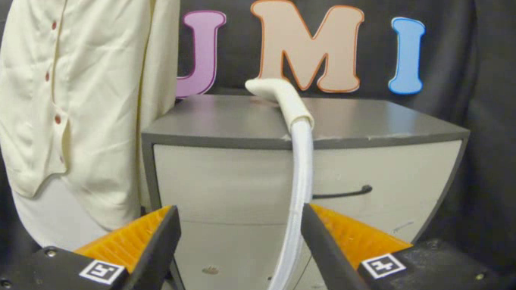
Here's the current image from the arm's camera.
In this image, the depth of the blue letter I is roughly 28.1 inches.
